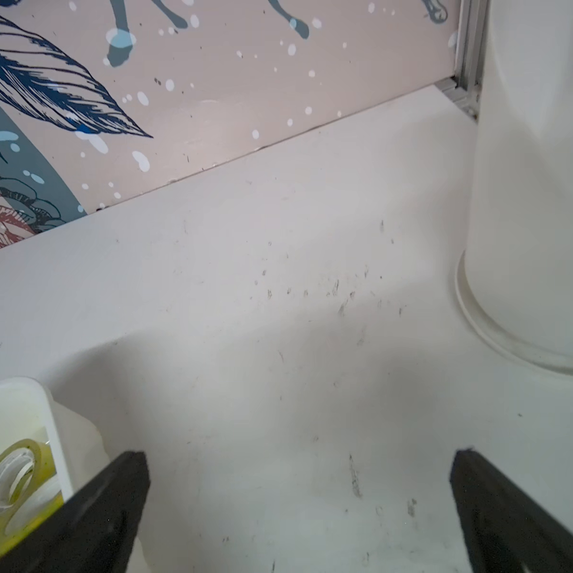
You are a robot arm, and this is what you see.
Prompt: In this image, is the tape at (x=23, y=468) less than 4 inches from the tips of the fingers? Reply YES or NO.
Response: NO

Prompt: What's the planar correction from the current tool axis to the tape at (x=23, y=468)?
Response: left: 7.4 inches; down: 4.5 inches

